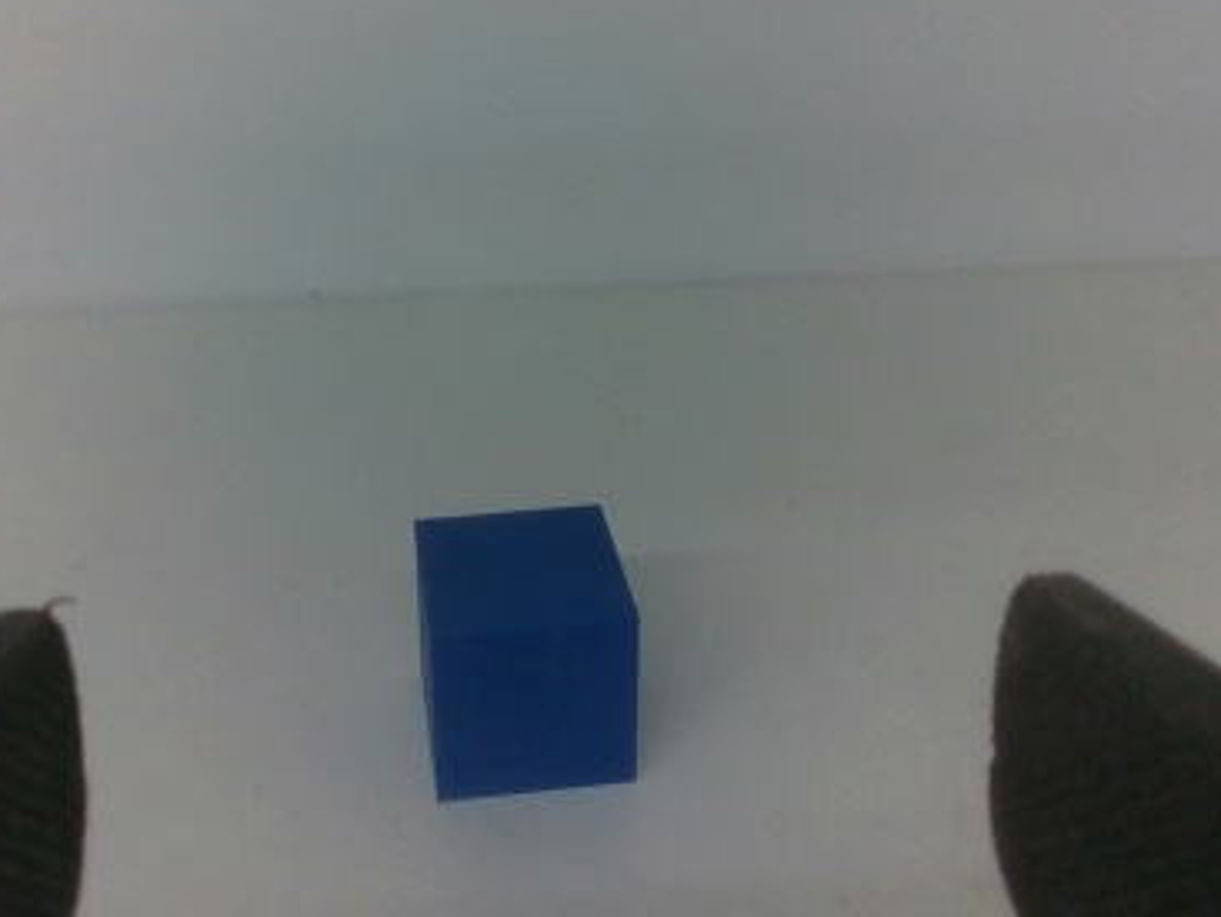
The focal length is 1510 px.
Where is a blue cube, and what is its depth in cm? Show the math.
Location: (528, 651)
Edge pixels: (519, 510), (543, 789)
Size in the image = sqrt((543 - 519)^2 + (789 - 510)^2) = 280 px
Real size: about 6.9 cm
Depth = focal length * real size / size in the image = 1510 * 6.9 / 280 = 37.2 cm
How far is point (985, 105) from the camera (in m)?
0.617
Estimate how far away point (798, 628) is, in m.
0.432
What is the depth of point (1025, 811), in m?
0.112
